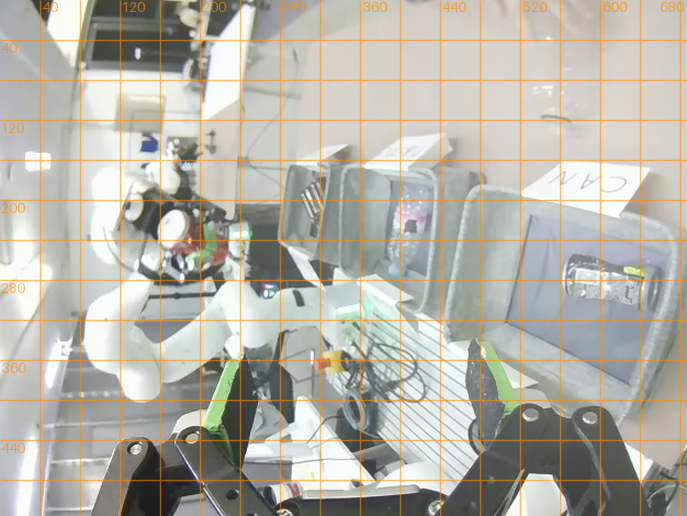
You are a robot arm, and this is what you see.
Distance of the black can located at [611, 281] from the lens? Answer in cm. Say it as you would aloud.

thirty-seven centimetres

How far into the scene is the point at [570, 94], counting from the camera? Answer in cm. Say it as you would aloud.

forty-four centimetres

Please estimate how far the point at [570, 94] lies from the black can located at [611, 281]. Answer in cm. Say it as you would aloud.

twenty-five centimetres

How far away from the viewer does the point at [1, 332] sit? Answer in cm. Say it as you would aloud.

two hundred twenty-five centimetres

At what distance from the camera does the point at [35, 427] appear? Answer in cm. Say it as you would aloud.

two hundred sixty-eight centimetres

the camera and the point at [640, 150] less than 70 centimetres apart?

yep

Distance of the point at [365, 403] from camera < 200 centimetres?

yep

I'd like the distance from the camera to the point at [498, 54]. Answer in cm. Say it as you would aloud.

fifty-four centimetres

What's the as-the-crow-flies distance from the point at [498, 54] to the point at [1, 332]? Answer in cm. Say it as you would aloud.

three hundred forty-seven centimetres

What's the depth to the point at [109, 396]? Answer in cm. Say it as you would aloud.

three hundred sixty-five centimetres

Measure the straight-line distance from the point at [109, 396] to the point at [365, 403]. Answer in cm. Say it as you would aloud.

three hundred seventy-nine centimetres

